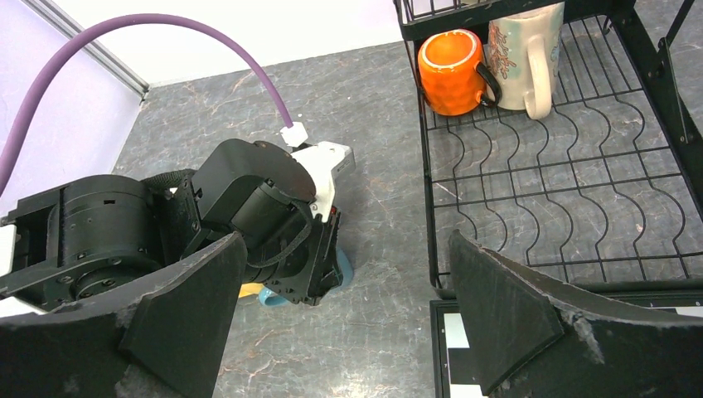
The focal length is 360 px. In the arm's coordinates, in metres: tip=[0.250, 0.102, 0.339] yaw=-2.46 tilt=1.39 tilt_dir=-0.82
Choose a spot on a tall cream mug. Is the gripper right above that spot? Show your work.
Tall cream mug: at (523, 33)
Where the gripper would land: (440, 334)
Error right in the image ≈ 0.140 m
Error up in the image ≈ 0.293 m
Image right, in the arm's axes = (cos(yaw), sin(yaw)) = (cos(-2.46), sin(-2.46)) = (-0.777, -0.630)
Image up, in the arm's axes = (-sin(yaw), cos(yaw)) = (0.630, -0.777)
Move = error right * image right + error up * image up = 0.140 * (-0.777, -0.630) + 0.293 * (0.630, -0.777) = (0.076, -0.316) m
Goal = tip + move = (0.250, 0.102) + (0.076, -0.316) = (0.326, -0.214) m
Length of the move = sqrt(0.076^2 + (-0.316)^2) = 0.325 m
Lined up (within 0.02 m)? 0.325 >= 0.02, so no
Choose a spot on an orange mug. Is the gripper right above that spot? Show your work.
Orange mug: at (455, 74)
Where the gripper would land: (440, 334)
Error right in the image ≈ 0.064 m
Error up in the image ≈ 0.304 m
Image right, in the arm's axes = (cos(yaw), sin(yaw)) = (cos(-2.46), sin(-2.46)) = (-0.777, -0.630)
Image up, in the arm's axes = (-sin(yaw), cos(yaw)) = (0.630, -0.777)
Move = error right * image right + error up * image up = 0.064 * (-0.777, -0.630) + 0.304 * (0.630, -0.777) = (0.142, -0.277) m
Goal = tip + move = (0.250, 0.102) + (0.142, -0.277) = (0.392, -0.175) m
Length of the move = sqrt(0.142^2 + (-0.277)^2) = 0.311 m
Lined up (within 0.02 m)? 0.311 >= 0.02, so no
